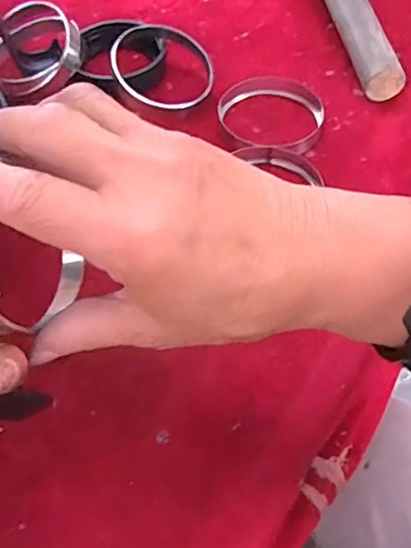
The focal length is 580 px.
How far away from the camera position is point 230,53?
455mm

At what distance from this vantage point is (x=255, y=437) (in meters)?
0.27

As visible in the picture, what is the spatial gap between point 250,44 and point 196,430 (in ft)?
1.05

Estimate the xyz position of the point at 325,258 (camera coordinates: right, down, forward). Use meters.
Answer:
(0.041, -0.005, 0.196)

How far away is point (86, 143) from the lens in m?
0.19

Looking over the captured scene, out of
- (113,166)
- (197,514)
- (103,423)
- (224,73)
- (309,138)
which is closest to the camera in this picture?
(113,166)

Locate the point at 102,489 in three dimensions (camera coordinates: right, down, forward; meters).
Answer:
(-0.046, 0.097, 0.264)

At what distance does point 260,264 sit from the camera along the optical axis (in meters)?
0.19

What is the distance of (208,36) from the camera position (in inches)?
18.46

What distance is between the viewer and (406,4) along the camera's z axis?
1.607 feet

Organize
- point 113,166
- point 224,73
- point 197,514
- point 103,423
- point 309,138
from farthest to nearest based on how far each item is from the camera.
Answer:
point 224,73
point 309,138
point 103,423
point 197,514
point 113,166

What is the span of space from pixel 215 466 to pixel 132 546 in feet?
0.16

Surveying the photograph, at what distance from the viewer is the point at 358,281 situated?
195mm

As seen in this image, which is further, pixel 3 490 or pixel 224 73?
pixel 224 73

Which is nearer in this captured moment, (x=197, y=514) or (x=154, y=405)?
(x=197, y=514)

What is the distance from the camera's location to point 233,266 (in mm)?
189

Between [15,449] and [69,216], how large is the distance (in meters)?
0.14

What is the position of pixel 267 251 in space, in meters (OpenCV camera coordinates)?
(0.021, -0.008, 0.193)

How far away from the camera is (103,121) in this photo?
197mm

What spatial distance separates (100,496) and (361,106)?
30.8 cm

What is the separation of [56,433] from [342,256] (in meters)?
0.17

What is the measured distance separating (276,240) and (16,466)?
165 millimetres

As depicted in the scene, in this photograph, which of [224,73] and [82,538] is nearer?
[82,538]
